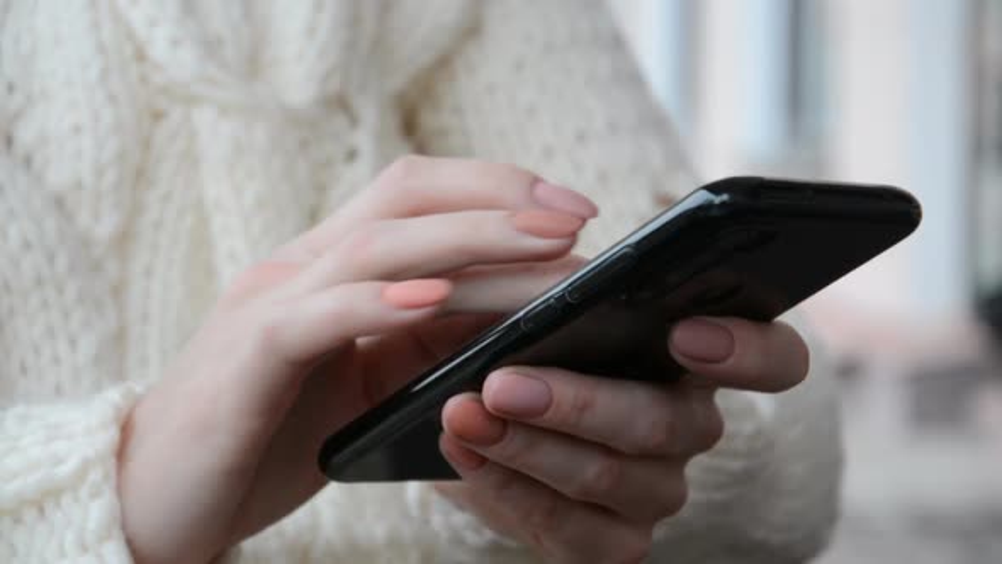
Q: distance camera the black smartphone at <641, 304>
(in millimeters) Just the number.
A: 462
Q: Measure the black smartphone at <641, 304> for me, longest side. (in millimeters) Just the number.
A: 150
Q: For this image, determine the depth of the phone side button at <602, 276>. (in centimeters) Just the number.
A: 44.9
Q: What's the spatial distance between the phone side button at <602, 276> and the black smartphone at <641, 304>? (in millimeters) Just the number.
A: 18
